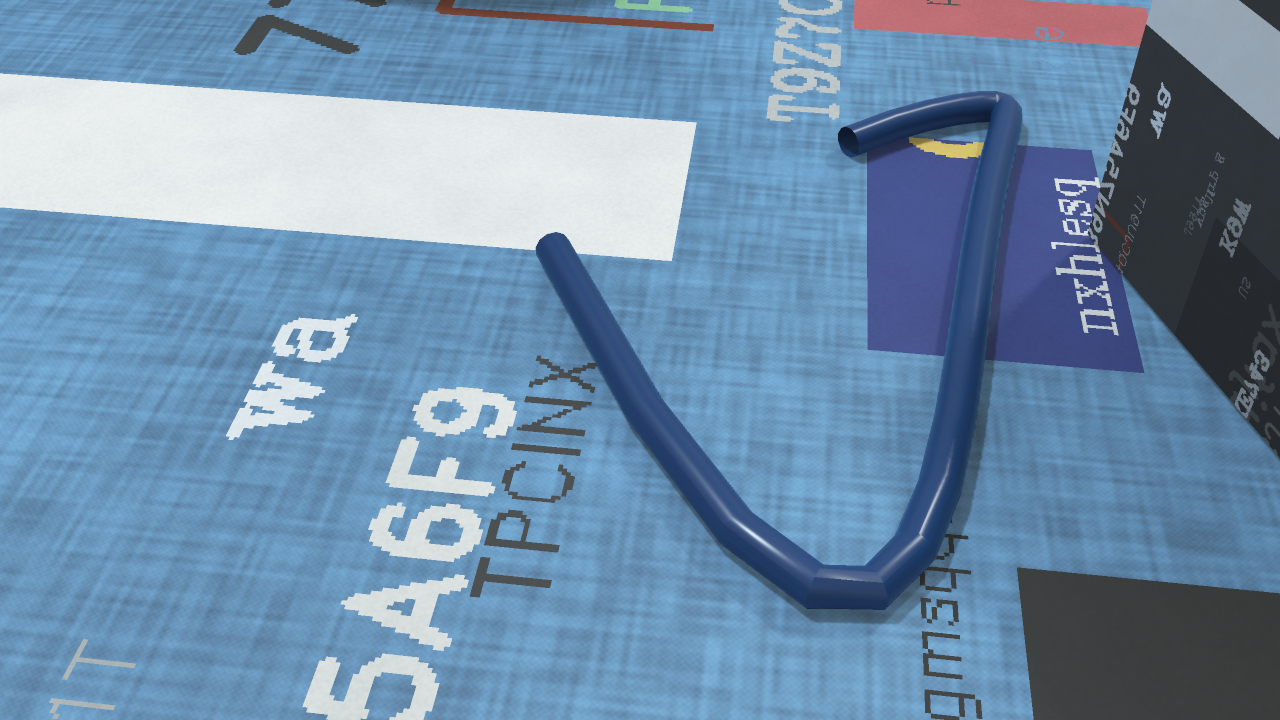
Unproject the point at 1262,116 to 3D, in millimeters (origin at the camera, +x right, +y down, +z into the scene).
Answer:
(88, -35, 188)

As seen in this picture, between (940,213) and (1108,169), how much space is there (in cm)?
3.1

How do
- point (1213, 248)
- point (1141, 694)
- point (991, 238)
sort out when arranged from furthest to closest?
point (991, 238)
point (1213, 248)
point (1141, 694)

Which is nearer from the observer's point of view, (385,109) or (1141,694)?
(1141,694)

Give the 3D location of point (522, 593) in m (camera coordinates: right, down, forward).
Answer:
(-0.016, 0.031, 0.178)

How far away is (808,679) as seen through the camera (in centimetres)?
16.8

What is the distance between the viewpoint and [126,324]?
0.220m

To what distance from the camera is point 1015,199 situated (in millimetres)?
248

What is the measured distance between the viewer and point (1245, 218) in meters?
0.196

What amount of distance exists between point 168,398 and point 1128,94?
163mm

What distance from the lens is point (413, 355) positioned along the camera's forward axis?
214 millimetres

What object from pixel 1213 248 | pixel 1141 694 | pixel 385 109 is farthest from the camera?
pixel 385 109

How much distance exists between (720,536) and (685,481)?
0.034ft

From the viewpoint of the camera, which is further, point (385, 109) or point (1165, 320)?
point (385, 109)

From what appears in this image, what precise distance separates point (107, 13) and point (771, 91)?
6.02 inches

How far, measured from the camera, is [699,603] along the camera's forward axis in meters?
0.177

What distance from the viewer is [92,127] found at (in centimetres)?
26.6

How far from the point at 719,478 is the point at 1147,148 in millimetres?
93

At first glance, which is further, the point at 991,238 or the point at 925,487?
the point at 991,238

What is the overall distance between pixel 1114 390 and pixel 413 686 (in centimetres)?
11.7

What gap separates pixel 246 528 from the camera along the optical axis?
18.7 cm

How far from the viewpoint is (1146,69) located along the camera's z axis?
214mm

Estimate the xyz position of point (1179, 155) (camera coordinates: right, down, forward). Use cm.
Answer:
(8.5, -3.2, 20.9)
